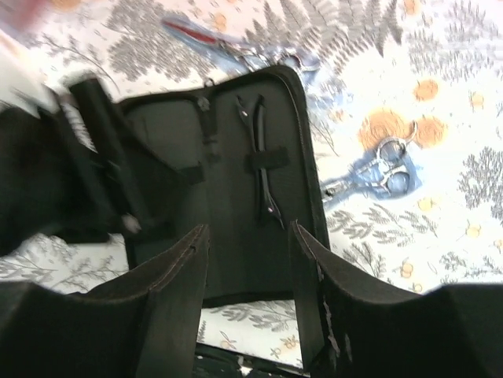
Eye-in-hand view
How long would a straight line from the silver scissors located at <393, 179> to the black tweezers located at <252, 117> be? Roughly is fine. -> approximately 0.14m
